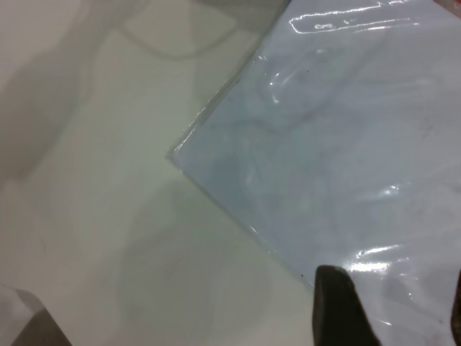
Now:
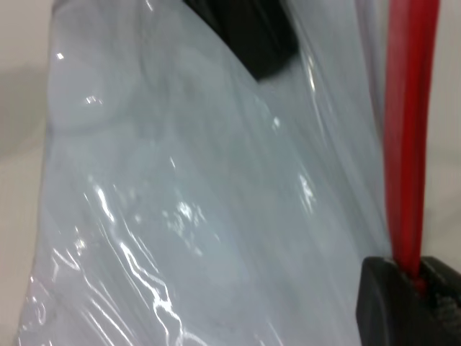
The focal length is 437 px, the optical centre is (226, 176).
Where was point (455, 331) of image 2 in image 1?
on the gripper
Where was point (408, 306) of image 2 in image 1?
on the gripper
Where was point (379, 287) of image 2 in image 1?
on the gripper
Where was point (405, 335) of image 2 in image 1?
on the gripper
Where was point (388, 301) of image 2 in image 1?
on the gripper
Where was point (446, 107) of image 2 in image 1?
out of view
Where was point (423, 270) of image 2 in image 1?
on the gripper
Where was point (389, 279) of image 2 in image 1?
on the gripper
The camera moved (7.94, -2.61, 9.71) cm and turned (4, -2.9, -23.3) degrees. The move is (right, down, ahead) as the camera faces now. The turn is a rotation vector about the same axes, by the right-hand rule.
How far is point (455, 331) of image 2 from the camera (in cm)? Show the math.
Match in image 1: it moves with the camera, so can't triangulate
Depth ≈ 9.3 cm
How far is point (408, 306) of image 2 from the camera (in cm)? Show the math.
Match in image 1: it moves with the camera, so can't triangulate
Depth ≈ 10.2 cm
